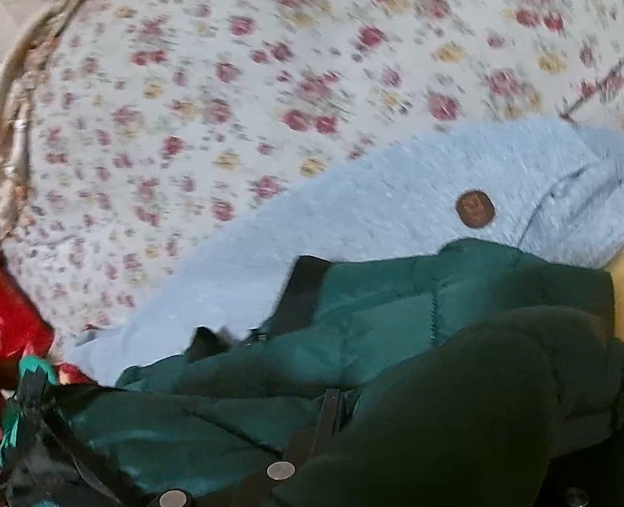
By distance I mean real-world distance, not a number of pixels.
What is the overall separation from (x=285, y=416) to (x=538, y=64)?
0.35 meters

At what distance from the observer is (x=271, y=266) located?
351 mm

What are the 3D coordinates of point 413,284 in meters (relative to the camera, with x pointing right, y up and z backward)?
(0.060, -0.018, -0.204)

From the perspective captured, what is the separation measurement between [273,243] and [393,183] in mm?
129

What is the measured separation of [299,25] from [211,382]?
0.34 m

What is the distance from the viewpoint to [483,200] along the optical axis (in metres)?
0.25

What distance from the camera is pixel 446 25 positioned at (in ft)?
0.93

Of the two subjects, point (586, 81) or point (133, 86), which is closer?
point (586, 81)

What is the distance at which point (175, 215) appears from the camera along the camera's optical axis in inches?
17.00

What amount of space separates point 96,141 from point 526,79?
1.781 ft

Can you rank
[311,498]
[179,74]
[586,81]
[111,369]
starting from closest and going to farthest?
[311,498]
[586,81]
[179,74]
[111,369]

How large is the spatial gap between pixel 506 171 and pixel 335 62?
0.20 meters

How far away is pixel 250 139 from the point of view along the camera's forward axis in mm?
373

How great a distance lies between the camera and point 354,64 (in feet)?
1.05

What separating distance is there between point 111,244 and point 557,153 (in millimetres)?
585

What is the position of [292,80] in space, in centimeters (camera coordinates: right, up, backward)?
(-2.6, 18.1, -34.1)

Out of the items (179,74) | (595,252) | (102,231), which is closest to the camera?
(595,252)

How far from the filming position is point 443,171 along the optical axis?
0.923ft

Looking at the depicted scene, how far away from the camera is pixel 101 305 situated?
0.54 metres

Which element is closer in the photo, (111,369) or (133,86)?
(133,86)

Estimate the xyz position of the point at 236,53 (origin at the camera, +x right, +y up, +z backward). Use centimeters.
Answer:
(-9.0, 22.4, -34.6)

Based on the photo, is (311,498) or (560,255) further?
(560,255)

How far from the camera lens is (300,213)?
33.6 centimetres
